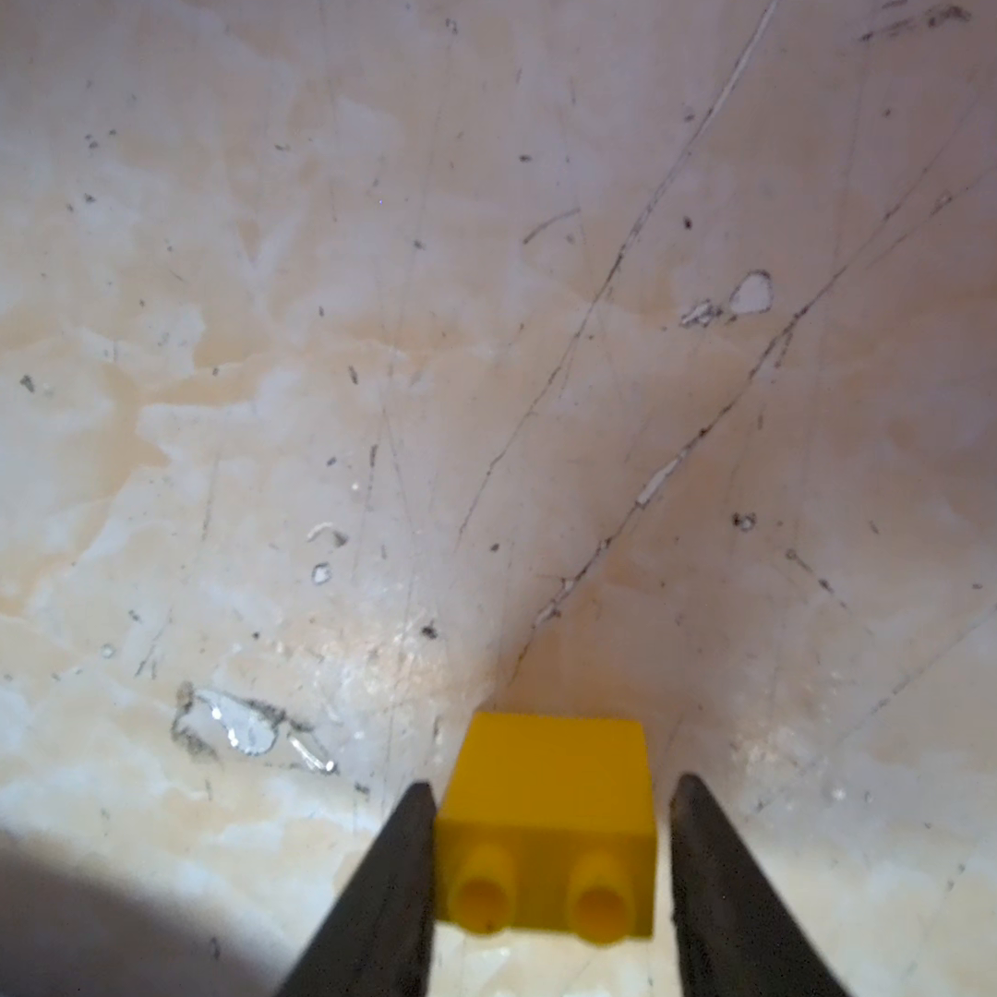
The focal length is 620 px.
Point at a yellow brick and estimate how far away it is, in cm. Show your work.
Pixel: (546, 815)
Edge pixels: (436, 822), (655, 834)
Size in pixels = sqrt((655 - 436)^2 + (834 - 822)^2) = 219 px
True size: about 3.1 cm
Depth = focal length * true size / size in pixels = 620 * 3.1 / 219 = 8.8 cm
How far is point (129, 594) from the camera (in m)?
0.118
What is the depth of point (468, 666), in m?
0.115
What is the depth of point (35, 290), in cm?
11.3
